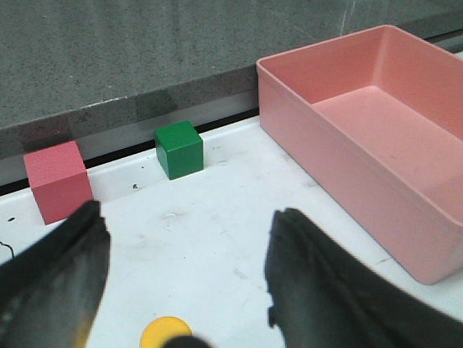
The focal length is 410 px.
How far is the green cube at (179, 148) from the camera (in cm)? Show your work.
True span ~ 6.5 cm
Edges: (173, 125), (187, 174)
Span in the image = sqrt((187 - 173)**2 + (174 - 125)**2) = 51 px
Distance = focal length * true span / span in the image = 410 * 6.5 / 51 = 52.3 cm
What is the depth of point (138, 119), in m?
0.53
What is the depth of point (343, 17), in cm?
67.6
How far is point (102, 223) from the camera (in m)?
0.11
